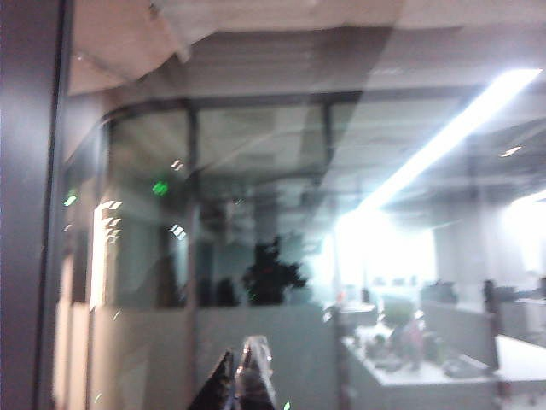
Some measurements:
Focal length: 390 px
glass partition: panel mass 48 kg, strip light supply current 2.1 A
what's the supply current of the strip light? The strip light's supply current is 2.1 A.
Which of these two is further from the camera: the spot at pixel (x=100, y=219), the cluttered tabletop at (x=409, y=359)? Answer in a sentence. Of the spot at pixel (x=100, y=219) and the cluttered tabletop at (x=409, y=359), the one with the larger depth is the spot at pixel (x=100, y=219).
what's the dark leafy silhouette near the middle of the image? It looks like a plant.
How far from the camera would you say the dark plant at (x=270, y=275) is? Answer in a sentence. The dark plant at (x=270, y=275) has a depth from the camera of 2.65m.
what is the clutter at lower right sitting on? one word Desk
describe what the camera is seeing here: A blurry view through reflective glass into an office, with a dark plant silhouette, bright ceiling lights and white workstations on the right.
